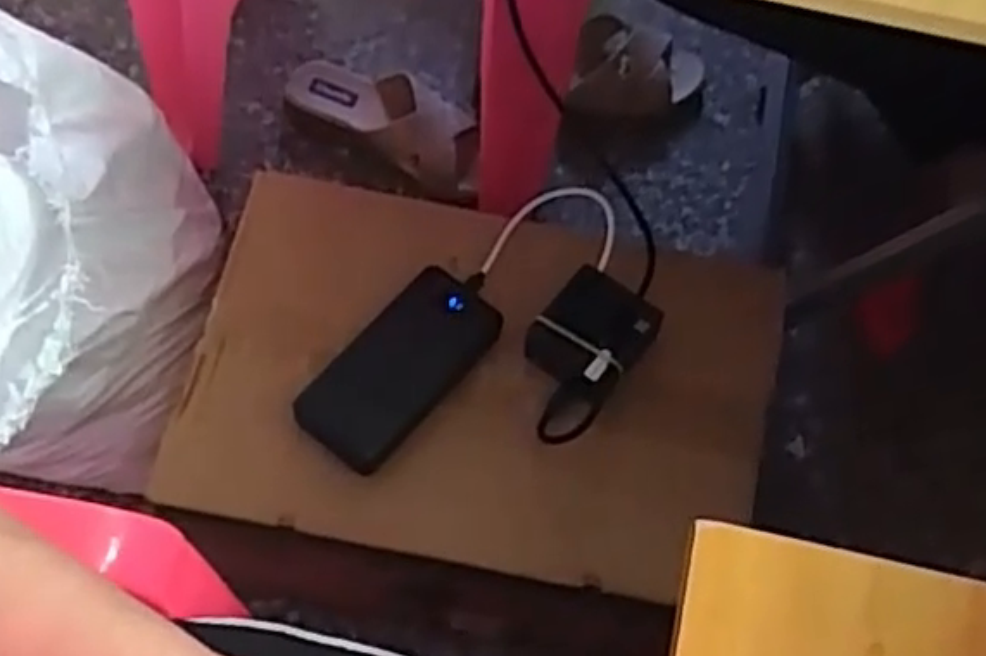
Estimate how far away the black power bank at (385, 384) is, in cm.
78.6
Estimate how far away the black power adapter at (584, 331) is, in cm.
78.2
